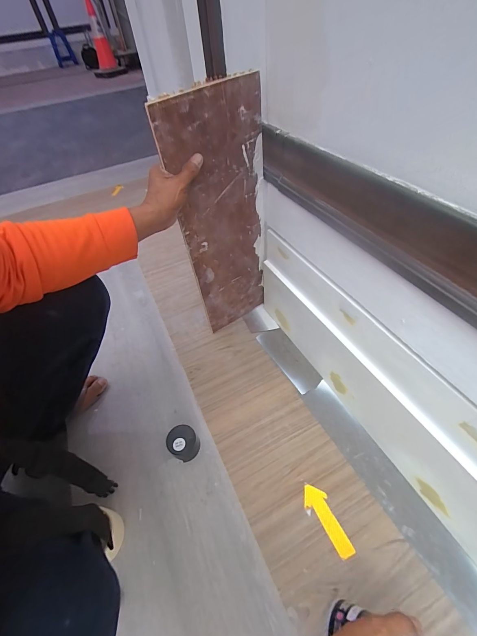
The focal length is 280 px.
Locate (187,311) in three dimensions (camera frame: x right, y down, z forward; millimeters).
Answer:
(-160, -21, 888)

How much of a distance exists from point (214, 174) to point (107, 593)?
57.9 centimetres

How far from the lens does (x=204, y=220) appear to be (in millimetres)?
567

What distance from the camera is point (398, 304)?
41.0 centimetres

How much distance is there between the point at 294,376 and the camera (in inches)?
27.93

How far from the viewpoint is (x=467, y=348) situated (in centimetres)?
33.4

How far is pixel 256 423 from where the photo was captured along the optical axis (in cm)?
65.2

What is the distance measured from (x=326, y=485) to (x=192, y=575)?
11.26 inches

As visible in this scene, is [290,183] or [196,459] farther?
[196,459]

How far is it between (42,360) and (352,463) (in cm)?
60.1

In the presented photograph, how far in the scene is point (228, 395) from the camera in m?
0.699

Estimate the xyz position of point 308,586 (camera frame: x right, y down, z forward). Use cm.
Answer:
(11.5, 44.4, 46.5)

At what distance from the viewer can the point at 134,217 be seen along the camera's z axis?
45.0 centimetres

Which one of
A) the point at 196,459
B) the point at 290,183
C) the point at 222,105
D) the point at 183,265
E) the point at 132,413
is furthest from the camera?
the point at 183,265

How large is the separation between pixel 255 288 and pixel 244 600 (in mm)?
647

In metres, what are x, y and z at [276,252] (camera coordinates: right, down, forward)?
(0.091, -0.157, 0.672)

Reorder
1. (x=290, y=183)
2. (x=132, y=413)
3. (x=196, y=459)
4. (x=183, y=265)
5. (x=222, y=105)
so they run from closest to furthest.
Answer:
(x=222, y=105)
(x=290, y=183)
(x=196, y=459)
(x=132, y=413)
(x=183, y=265)

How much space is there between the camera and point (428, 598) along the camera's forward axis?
445mm

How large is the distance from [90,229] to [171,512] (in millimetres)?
533

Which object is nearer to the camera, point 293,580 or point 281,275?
point 293,580

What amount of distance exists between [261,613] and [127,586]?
23.2cm

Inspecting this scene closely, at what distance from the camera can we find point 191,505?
1.808 feet

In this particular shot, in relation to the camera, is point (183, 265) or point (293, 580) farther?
point (183, 265)
